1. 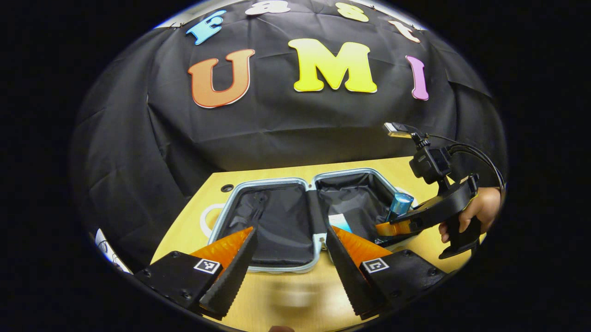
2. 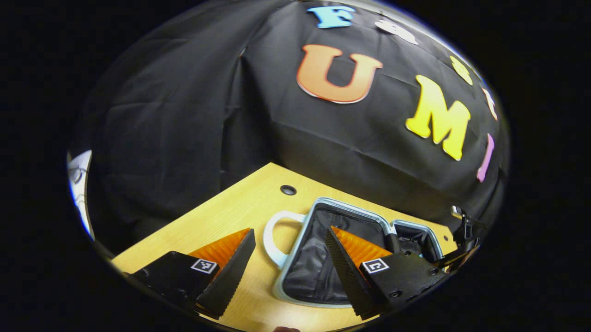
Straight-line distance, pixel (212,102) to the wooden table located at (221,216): 45 centimetres.
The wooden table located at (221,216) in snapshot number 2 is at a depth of 25 centimetres.
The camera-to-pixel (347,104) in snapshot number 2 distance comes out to 41 centimetres.
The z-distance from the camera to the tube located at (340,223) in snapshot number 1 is 31 centimetres.
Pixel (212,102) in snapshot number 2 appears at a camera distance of 43 centimetres.
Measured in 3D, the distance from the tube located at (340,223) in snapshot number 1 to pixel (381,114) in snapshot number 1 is 50 centimetres.
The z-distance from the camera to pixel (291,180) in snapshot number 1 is 41 centimetres.
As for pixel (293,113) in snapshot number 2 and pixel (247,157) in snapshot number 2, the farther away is pixel (247,157) in snapshot number 2.
